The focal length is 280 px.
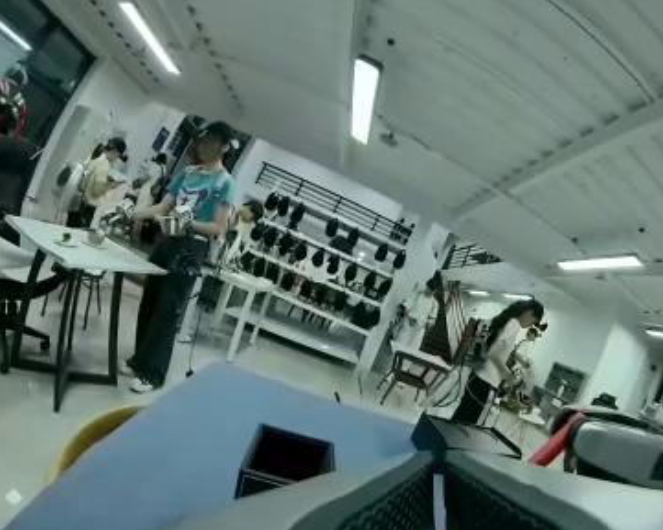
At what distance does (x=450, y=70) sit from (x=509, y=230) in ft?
7.992

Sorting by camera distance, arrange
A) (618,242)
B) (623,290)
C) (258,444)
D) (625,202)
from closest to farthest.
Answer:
1. (258,444)
2. (625,202)
3. (618,242)
4. (623,290)

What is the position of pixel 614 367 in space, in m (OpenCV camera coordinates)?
(4.434, 1.536, 2.681)

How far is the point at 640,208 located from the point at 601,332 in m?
2.673

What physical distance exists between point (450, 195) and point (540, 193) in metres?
1.363

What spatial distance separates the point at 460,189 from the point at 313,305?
7.889 feet

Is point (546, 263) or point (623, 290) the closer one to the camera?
point (623, 290)

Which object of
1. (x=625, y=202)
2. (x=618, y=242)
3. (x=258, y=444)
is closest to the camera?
(x=258, y=444)

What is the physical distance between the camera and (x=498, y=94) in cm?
172.3

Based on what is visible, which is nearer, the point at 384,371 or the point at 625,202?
the point at 625,202

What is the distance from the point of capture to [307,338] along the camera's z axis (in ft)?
11.438

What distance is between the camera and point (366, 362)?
3471 millimetres

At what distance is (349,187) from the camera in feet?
15.629

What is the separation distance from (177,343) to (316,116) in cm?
291.3

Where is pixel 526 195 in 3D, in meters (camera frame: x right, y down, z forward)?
(2.077, -0.882, 2.584)

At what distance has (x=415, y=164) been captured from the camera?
3.386 m

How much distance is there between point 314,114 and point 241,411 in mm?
3613

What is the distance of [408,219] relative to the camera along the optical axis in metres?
4.416

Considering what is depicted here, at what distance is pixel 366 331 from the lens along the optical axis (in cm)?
355.3

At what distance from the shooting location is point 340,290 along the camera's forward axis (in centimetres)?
357.5

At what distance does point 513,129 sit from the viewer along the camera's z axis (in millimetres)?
1936

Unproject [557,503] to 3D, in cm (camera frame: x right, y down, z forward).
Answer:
(5.1, 5.8, 3.6)

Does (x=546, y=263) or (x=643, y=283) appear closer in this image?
(x=643, y=283)
